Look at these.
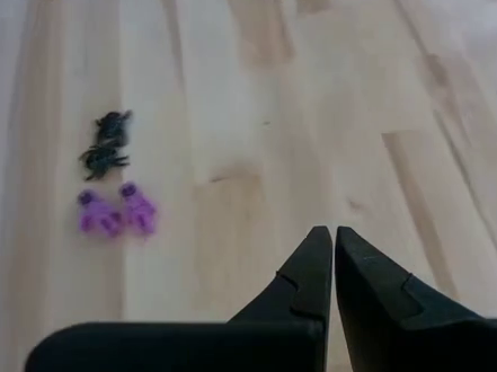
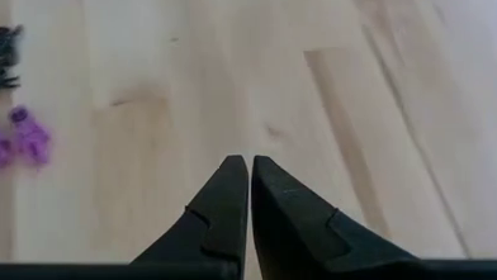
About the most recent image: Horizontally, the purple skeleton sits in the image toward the left.
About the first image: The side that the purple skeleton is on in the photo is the left.
